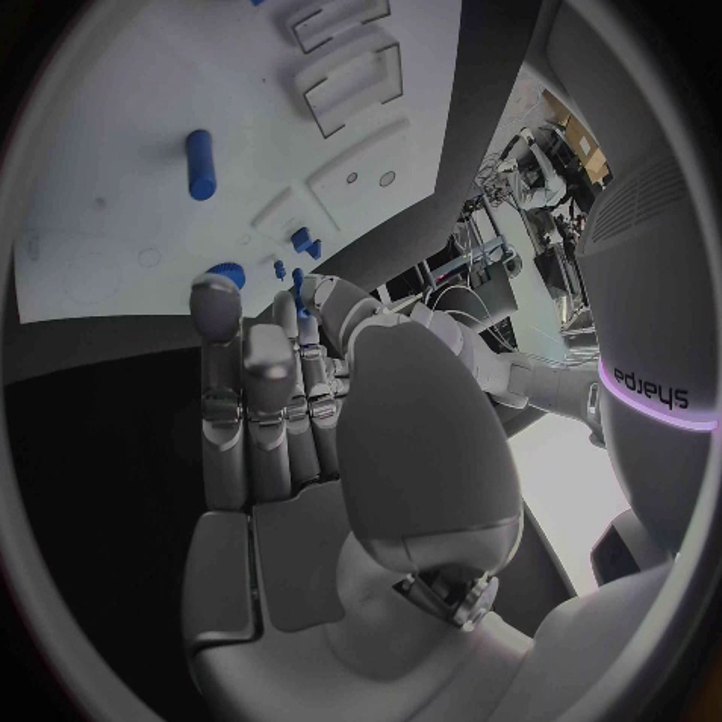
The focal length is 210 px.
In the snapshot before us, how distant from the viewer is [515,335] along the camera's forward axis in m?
2.704

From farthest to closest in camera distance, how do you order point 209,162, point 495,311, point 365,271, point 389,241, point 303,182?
point 495,311
point 365,271
point 389,241
point 303,182
point 209,162

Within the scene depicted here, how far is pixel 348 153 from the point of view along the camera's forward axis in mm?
154

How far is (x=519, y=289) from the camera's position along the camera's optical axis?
2581mm

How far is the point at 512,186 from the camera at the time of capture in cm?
172.2

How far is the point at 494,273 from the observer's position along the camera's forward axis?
132.2 cm

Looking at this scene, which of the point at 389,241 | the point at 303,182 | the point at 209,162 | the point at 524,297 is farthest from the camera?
the point at 524,297

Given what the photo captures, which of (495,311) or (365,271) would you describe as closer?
(365,271)

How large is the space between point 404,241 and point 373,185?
25.1cm

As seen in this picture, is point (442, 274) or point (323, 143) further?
point (442, 274)

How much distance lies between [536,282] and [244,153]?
3.837m

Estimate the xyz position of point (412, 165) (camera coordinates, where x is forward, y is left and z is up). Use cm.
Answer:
(20.6, -6.5, 19.5)

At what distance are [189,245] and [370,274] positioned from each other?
0.454 meters

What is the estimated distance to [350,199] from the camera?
0.216 m

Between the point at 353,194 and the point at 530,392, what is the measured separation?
545 mm

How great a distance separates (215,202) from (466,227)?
1.814m

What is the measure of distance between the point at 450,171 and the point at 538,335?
364.3 centimetres

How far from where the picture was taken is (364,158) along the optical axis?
6.41 inches

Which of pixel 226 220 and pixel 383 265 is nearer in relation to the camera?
pixel 226 220

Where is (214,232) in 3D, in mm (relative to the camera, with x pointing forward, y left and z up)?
(151, 141, 100)

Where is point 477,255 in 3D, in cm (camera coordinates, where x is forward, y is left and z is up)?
(123.6, -82.8, 60.0)

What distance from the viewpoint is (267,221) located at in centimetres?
18.1

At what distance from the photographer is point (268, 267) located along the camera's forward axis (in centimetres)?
26.1
